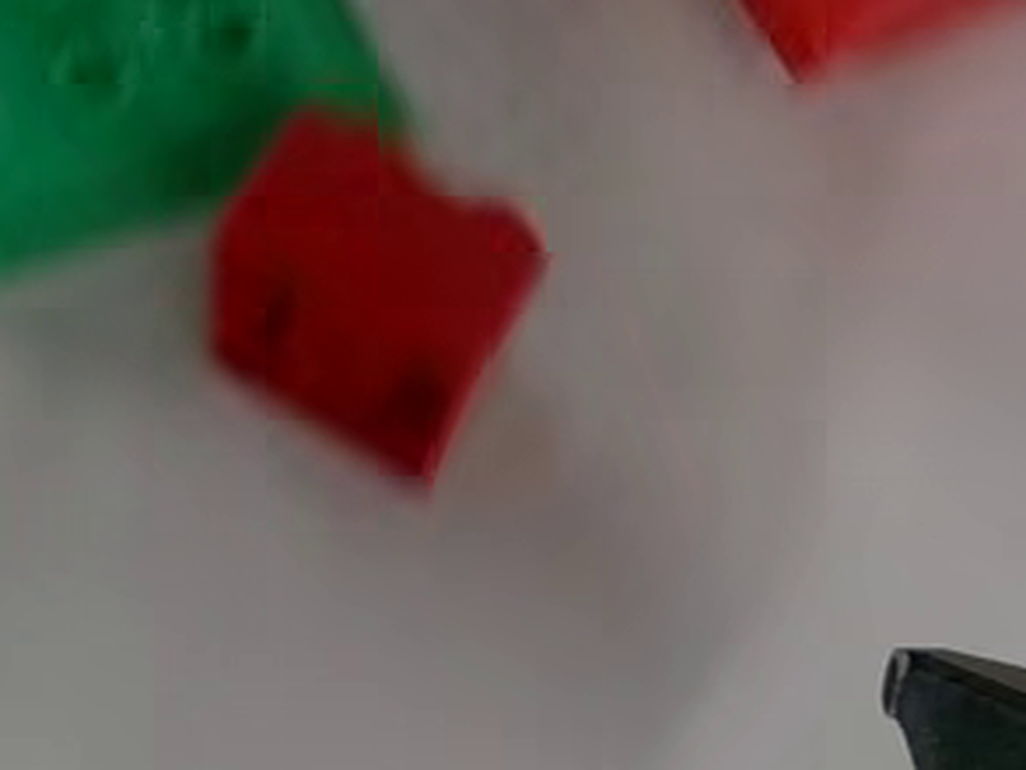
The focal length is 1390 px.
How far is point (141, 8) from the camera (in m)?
0.17
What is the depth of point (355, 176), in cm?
15.2
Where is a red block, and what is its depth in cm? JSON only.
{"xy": [369, 292], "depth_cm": 14.9}
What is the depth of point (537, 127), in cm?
18.5
